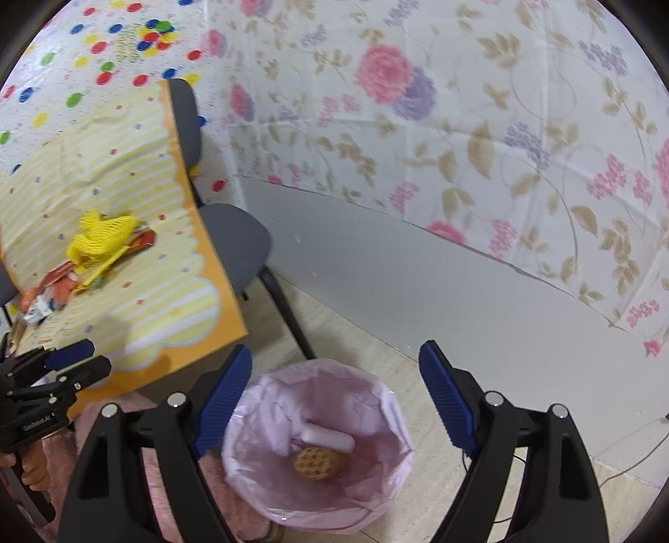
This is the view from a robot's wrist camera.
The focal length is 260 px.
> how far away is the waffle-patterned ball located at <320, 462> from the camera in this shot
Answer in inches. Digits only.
15.0
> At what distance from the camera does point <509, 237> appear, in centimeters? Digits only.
32.8
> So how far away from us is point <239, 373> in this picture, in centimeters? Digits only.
9.7
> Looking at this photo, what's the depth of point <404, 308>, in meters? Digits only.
0.599
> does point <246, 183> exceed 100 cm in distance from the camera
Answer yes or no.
No.
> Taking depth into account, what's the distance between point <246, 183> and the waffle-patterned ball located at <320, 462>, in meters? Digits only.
0.843
